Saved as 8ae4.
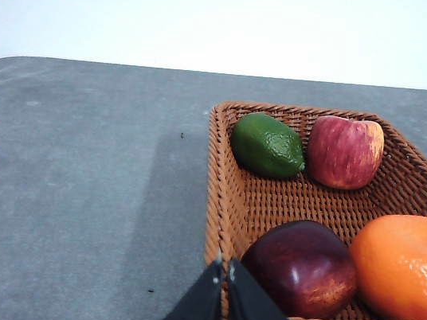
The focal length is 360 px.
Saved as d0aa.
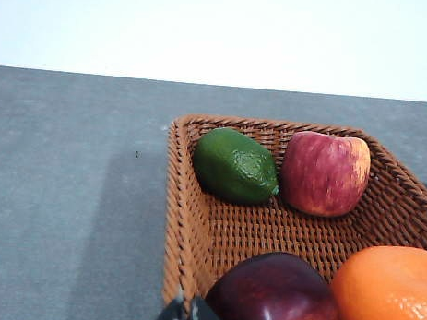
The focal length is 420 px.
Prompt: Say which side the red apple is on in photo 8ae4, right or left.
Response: right

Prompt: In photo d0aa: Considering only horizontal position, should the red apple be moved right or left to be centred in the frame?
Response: left

